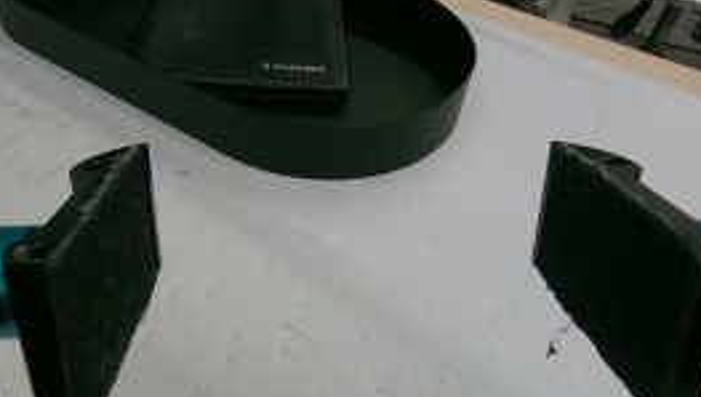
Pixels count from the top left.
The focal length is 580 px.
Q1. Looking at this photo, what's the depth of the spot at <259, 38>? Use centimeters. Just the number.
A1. 30.7

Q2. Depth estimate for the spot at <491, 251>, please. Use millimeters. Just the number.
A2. 240

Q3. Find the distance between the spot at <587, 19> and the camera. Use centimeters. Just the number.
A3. 182.5

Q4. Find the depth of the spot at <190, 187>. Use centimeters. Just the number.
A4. 24.5

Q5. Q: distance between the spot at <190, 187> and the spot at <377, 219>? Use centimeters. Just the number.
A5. 8.1

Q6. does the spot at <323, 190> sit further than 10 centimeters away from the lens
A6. Yes.

